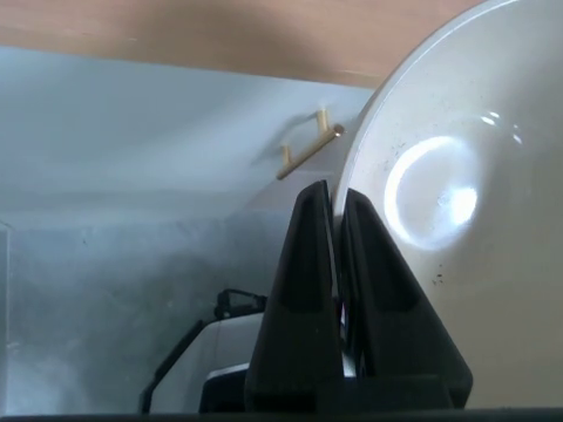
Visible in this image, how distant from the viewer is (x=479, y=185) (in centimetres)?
18.5

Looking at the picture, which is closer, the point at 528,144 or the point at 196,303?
the point at 528,144

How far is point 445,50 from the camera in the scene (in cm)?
14.2

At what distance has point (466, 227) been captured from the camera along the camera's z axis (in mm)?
188

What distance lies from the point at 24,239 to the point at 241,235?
0.448 m

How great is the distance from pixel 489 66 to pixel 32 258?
87.9 centimetres

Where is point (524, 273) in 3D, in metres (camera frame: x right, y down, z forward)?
(0.122, 0.031, 0.182)

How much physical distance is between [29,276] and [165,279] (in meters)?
0.259

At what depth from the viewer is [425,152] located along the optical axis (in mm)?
176

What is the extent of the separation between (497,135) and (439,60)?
58 mm

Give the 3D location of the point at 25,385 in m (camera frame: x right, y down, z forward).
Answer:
(-0.493, 0.336, 0.757)

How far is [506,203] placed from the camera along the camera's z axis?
0.185m

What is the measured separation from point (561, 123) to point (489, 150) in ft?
0.106

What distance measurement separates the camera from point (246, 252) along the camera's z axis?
0.960 metres

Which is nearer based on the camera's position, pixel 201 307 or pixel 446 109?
pixel 446 109

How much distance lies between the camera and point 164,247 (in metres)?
0.889

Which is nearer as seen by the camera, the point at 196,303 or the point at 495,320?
the point at 495,320

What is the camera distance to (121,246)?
33.72 inches

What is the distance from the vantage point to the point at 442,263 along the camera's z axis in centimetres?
18.7

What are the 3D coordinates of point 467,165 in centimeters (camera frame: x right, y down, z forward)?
(9.1, -2.2, 18.2)

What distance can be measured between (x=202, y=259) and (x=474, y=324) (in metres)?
0.791
